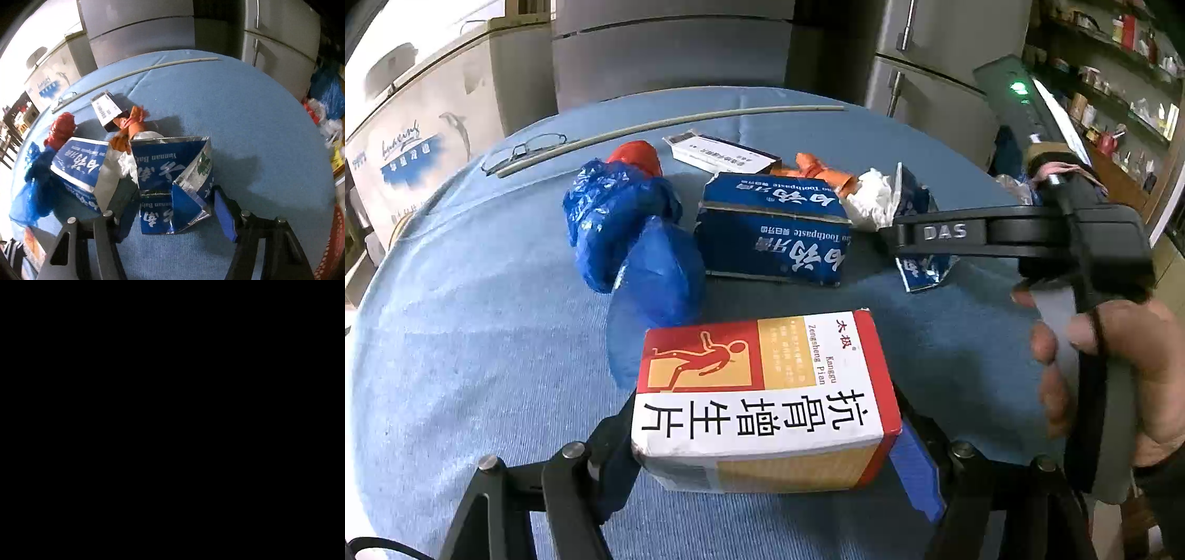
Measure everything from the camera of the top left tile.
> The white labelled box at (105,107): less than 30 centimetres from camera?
Yes.
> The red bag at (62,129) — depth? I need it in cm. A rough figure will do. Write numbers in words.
Sixteen centimetres.
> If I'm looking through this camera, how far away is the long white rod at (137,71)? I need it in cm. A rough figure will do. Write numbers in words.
Thirty-one centimetres.
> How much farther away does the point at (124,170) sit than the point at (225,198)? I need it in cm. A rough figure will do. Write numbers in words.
Three centimetres.
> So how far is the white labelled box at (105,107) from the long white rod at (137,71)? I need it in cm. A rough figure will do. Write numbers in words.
Nineteen centimetres.
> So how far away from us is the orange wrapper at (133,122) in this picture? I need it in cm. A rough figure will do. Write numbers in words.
Fifteen centimetres.
